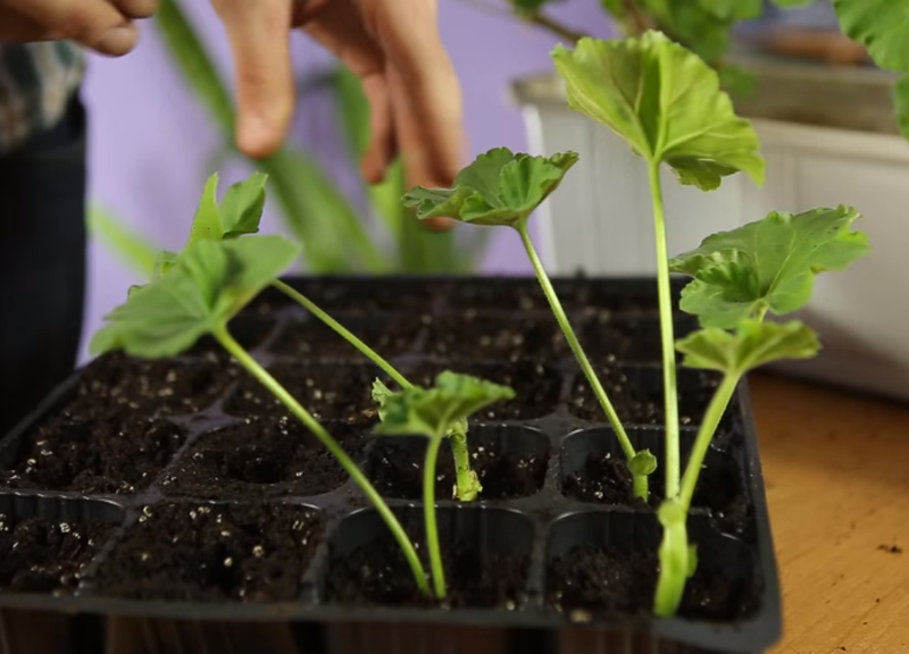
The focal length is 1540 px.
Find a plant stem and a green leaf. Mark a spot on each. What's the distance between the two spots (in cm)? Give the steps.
Plant stem: at (665, 334), depth ~ 36.9 cm
Green leaf: at (661, 105), depth ~ 34.8 cm
Difference in the image plane ~ 5.2 cm
Depth difference = 36.9 - 34.8 = 2.1 cm
Distance = sqrt(difference in the image plane**2 + depth difference**2) = sqrt(5.2**2 + 2.1**2) = 5.6 cm
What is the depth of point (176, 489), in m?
0.396
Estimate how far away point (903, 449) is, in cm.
48.9
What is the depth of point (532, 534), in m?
0.370
